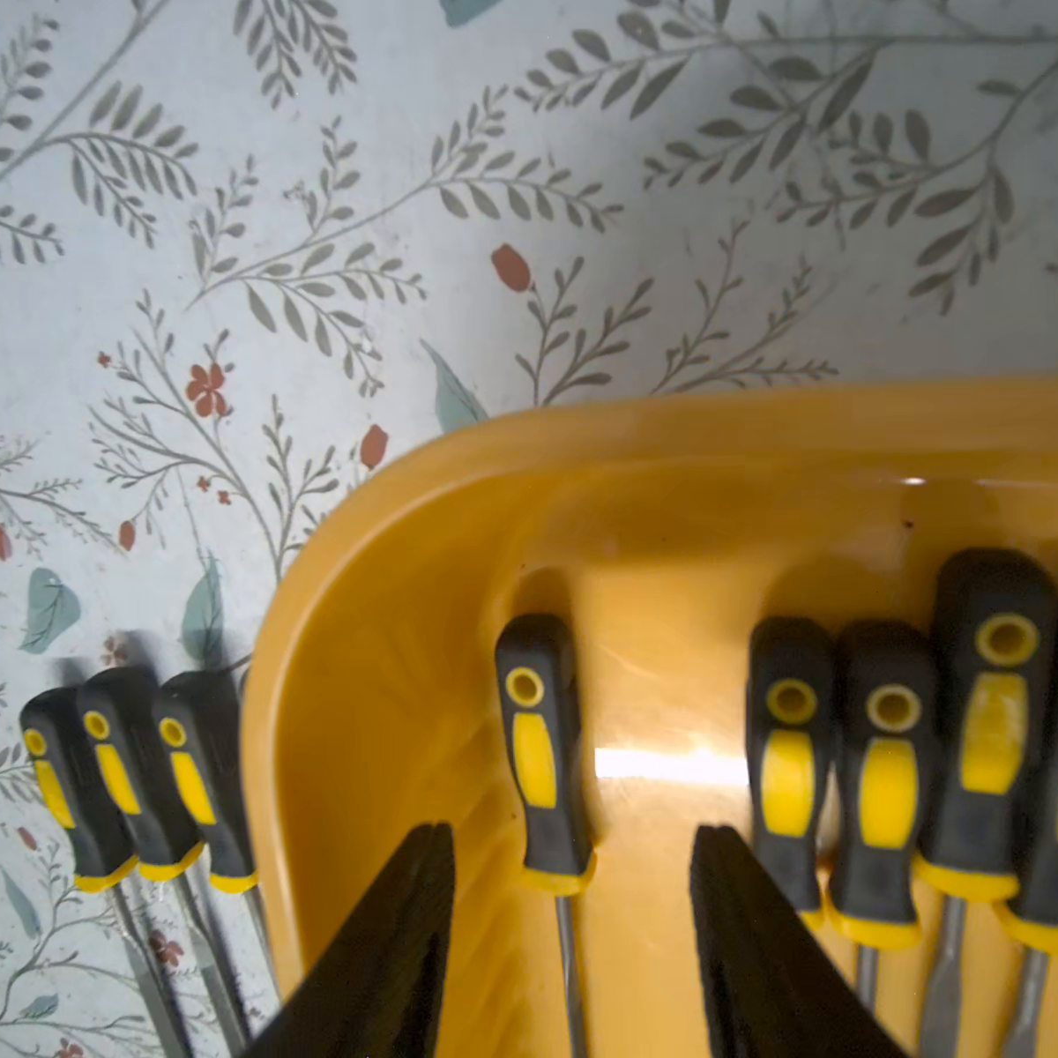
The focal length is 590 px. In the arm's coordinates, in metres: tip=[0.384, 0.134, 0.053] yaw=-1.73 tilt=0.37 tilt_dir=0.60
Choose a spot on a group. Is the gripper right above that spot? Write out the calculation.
Group: pixel (995, 725)
Where the gripper would land: (630, 719)
Gap right in the picture ≈ 0.066 m
Gap up in the picture ≈ 0.017 m
Picture right, in the arm's axes = (cos(yaw), sin(yaw)) = (cos(-1.73), sin(-1.73)) = (-0.159, -0.987)
Picture up, in the arm's axes = (-sin(yaw), cos(yaw)) = (0.987, -0.159)
Move = gap right × picture right + gap up × picture up = 0.066 × (-0.159, -0.987) + 0.017 × (0.987, -0.159) = (0.006, -0.068) m
Target = tip + move = (0.384, 0.134) + (0.006, -0.068) = (0.390, 0.066) m
Distance to move = √(0.006² + (-0.068)²) = 0.068 m
Lined up (within 0.02 m)? 0.068 ≥ 0.02, so no
